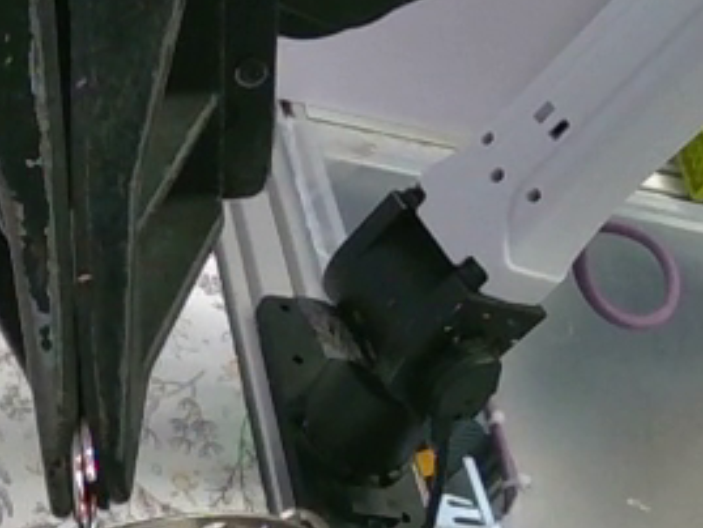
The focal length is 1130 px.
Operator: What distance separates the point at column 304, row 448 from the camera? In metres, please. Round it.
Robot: About 0.59m from the camera.
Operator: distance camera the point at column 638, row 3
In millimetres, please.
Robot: Roughly 476mm from the viewpoint.
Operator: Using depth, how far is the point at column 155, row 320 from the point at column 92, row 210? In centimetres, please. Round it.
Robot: Roughly 3cm.
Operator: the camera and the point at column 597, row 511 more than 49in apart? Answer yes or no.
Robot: no
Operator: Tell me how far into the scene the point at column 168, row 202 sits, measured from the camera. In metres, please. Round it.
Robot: I'd say 0.20m.
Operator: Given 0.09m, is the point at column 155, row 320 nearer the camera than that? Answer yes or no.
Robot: no
